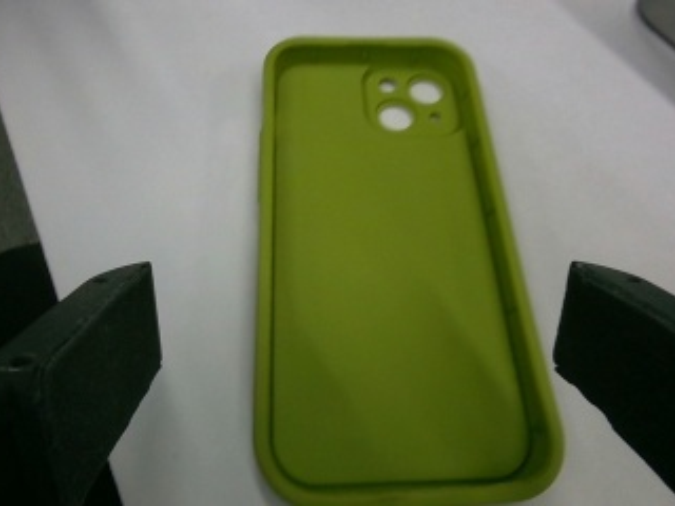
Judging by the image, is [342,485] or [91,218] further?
[91,218]

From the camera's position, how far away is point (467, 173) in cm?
16.2

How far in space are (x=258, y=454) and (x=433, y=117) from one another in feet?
0.428

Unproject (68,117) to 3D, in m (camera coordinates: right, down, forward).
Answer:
(-0.099, -0.050, 0.163)

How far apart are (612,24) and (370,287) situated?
0.165 meters

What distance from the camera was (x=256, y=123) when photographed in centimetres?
16.8

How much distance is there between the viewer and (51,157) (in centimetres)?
15.6

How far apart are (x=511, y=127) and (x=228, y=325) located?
0.125 metres

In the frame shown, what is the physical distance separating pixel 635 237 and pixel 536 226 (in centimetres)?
3.3

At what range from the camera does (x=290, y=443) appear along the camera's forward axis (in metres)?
0.120

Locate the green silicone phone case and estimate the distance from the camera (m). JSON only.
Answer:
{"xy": [399, 285], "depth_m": 0.143}

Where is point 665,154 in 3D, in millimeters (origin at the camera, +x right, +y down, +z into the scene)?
(120, -36, 172)

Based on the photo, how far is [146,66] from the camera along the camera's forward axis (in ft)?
0.578

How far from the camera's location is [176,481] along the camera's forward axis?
11.6 centimetres

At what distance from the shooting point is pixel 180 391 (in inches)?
4.93

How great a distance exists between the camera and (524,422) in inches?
5.03

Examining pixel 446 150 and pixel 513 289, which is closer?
pixel 513 289

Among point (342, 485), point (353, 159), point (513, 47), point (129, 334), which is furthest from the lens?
point (513, 47)
